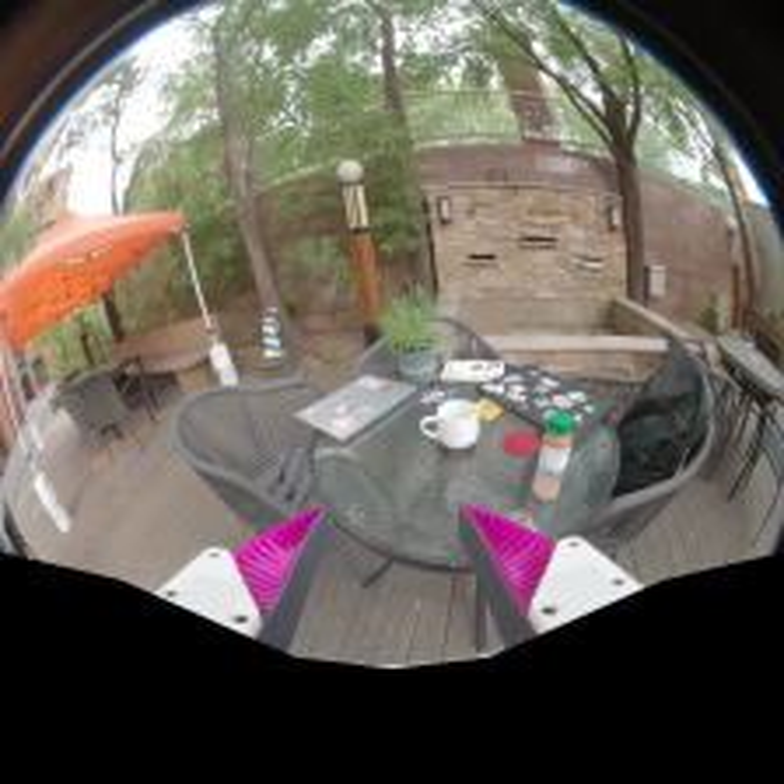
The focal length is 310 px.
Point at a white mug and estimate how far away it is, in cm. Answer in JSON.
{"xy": [456, 421], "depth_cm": 66.5}
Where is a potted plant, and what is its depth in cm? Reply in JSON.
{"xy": [411, 327], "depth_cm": 92.0}
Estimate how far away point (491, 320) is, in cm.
357.7
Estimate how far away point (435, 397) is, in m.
0.923
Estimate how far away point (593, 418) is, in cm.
65.9
